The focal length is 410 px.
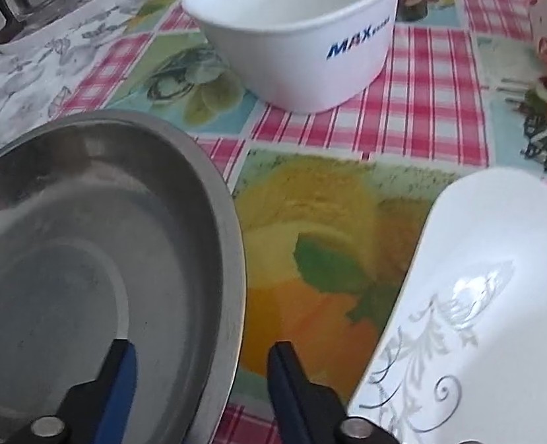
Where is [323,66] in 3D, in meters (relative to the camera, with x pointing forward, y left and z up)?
(0.178, -0.025, 0.071)

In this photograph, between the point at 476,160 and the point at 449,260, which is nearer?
the point at 449,260

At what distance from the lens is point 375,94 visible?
0.697 feet

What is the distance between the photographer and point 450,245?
12.5cm

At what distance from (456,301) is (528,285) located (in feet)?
0.109

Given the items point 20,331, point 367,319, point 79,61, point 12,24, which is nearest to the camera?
point 367,319

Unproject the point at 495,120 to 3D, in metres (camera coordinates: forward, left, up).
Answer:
(0.185, -0.118, 0.053)

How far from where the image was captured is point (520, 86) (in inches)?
7.72

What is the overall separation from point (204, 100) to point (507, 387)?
216mm

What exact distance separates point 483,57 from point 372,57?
3.42 inches

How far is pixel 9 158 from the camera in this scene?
0.647 ft

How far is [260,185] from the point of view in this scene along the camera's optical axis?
18.9 centimetres

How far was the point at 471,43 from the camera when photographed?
0.734 feet

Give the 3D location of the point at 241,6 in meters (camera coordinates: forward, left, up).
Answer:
(0.227, 0.014, 0.134)

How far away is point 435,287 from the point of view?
12.1cm

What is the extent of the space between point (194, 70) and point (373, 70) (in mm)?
123

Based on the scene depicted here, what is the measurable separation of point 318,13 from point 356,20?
0.313ft

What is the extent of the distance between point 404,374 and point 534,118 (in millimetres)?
159

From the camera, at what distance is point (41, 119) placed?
0.901ft

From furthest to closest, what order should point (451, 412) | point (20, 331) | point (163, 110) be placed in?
point (163, 110)
point (20, 331)
point (451, 412)

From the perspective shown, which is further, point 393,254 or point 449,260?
point 393,254

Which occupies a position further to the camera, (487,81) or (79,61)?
(79,61)

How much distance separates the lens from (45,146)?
0.643 ft
